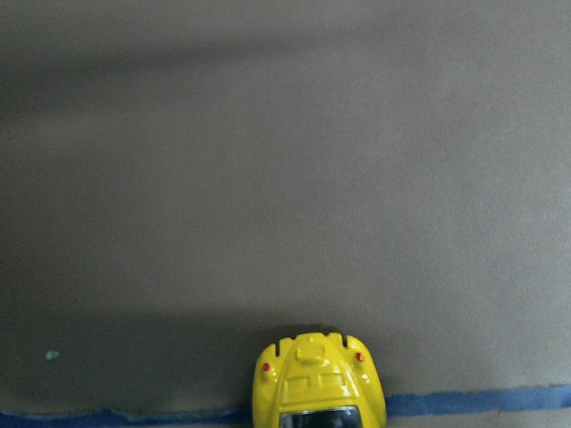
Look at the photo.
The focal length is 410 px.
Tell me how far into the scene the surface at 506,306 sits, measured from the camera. 15.9 centimeters
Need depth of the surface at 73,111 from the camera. 15.5 centimeters
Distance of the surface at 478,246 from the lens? 15.6 centimeters
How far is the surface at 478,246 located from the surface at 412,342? 4.5 centimeters
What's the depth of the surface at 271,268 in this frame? 16.0 centimeters
